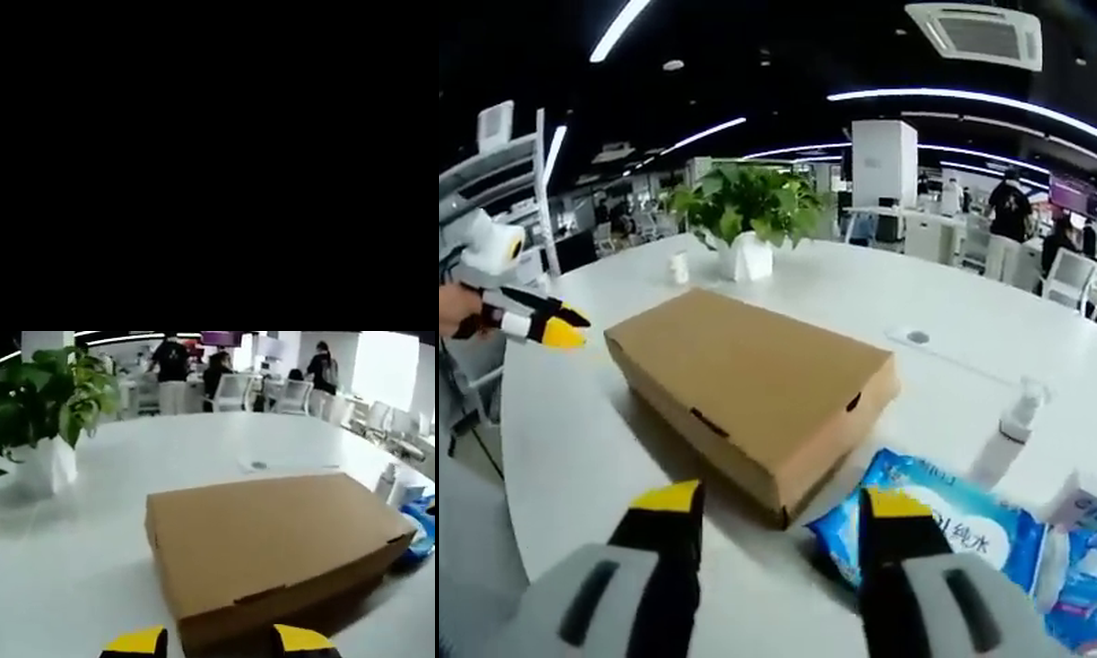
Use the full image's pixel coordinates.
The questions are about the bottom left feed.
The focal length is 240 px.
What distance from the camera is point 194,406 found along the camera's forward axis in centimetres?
285.9

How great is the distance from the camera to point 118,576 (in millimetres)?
265

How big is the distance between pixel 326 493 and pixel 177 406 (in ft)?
9.056

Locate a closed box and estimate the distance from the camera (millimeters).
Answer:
[271,549], 190 millimeters

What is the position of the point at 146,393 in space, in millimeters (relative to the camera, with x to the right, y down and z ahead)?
(-909, -1317, 2814)

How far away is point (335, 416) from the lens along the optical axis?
3638 mm

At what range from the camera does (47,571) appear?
10.14 inches

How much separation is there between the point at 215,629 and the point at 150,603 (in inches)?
4.31

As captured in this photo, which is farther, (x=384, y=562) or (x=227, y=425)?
(x=227, y=425)

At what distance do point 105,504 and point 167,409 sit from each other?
103.17 inches

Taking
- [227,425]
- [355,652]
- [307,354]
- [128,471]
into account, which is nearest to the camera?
[355,652]

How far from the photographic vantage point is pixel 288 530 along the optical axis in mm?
209

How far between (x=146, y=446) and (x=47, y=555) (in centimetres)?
43.2

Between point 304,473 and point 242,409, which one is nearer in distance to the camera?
point 304,473

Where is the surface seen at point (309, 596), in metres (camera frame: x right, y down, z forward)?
(0.079, 0.086, 0.181)

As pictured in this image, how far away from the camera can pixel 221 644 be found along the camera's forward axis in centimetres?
20.0

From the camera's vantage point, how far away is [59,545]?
0.304 m

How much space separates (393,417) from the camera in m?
3.095
